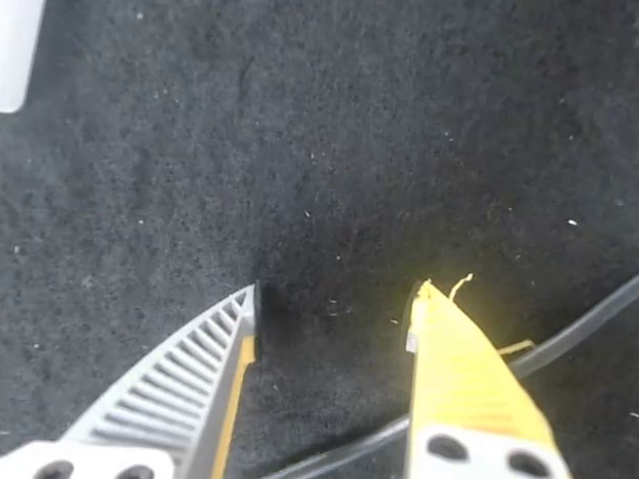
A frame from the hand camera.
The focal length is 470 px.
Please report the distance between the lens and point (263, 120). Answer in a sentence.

Point (263, 120) sits 11.5 cm from the camera.

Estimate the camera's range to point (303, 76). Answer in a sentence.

The camera is separated from point (303, 76) by 11.3 cm.

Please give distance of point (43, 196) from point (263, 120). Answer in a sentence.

Point (43, 196) and point (263, 120) are 5.9 cm apart.

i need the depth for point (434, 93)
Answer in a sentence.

The camera depth at point (434, 93) is 11.4 cm.

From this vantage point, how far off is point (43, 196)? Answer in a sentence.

The image puts point (43, 196) at a depth of 11.7 cm.

